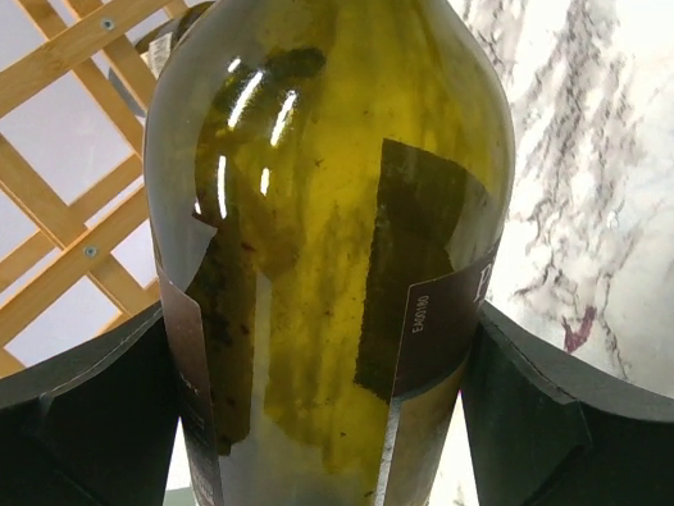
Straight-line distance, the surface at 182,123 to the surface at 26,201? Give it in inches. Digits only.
11.8
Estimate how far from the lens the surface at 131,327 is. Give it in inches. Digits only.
4.4
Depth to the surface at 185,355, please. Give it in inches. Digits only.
4.0
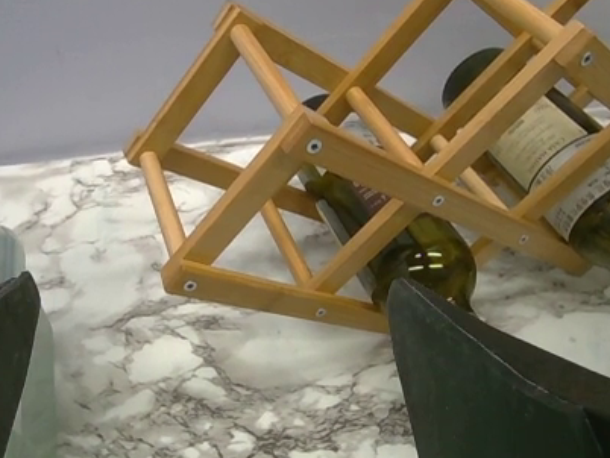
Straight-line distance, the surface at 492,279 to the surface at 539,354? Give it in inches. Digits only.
16.7
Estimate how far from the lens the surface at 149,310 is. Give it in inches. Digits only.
19.7
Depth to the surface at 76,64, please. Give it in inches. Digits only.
22.2
